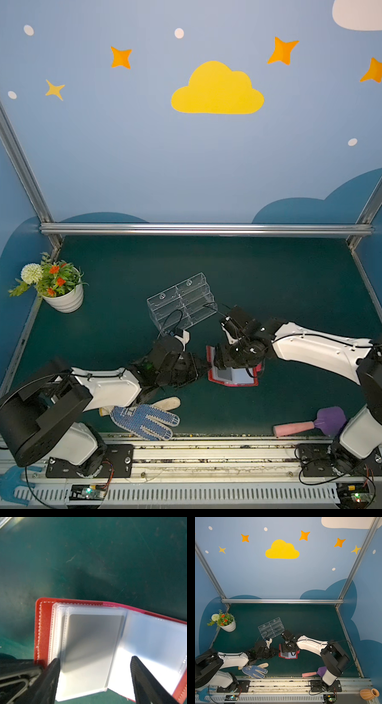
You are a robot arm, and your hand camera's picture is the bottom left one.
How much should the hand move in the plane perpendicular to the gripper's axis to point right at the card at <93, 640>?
Shift it 0.1 inches left and 0.8 inches up.
